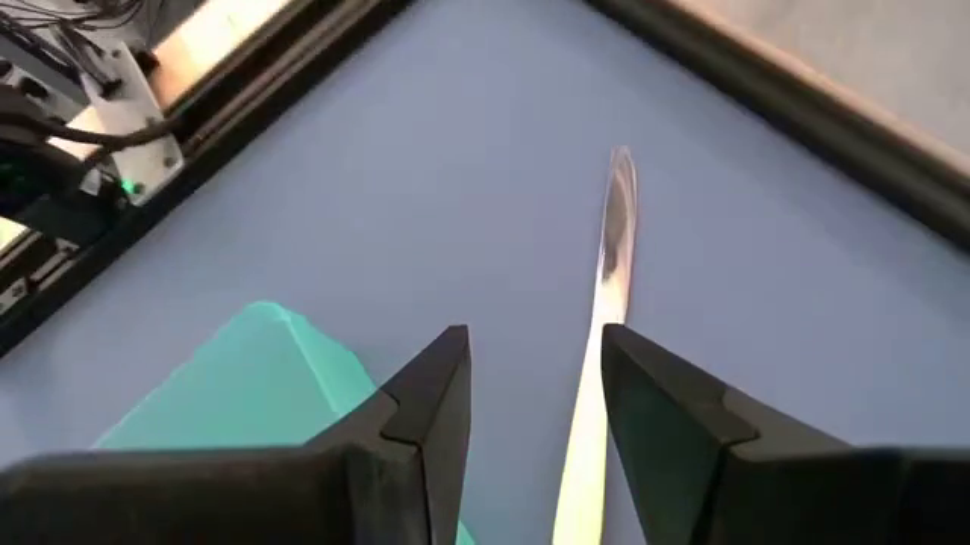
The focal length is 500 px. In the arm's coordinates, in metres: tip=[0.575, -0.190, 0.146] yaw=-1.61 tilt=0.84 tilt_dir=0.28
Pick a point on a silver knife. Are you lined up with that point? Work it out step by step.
Silver knife: pixel (587, 441)
Going straight down, the gripper lands at: (606, 431)
Gap right in the image ≈ -0.008 m
Gap up in the image ≈ -0.005 m
Image right, in the arm's axes = (cos(yaw), sin(yaw)) = (cos(-1.61), sin(-1.61)) = (-0.039, -0.999)
Image up, in the arm's axes = (-sin(yaw), cos(yaw)) = (0.999, -0.039)
Move = gap right * image right + gap up * image up = -0.008 * (-0.039, -0.999) + (-0.005) * (0.999, -0.039) = (-0.005, 0.008) m
Goal = tip + move = (0.575, -0.190) + (-0.005, 0.008) = (0.570, -0.182) m
Length of the move = sqrt((-0.005)^2 + 0.008^2) = 0.009 m
Lined up (within 0.02 m)? 0.009 < 0.02, so yes
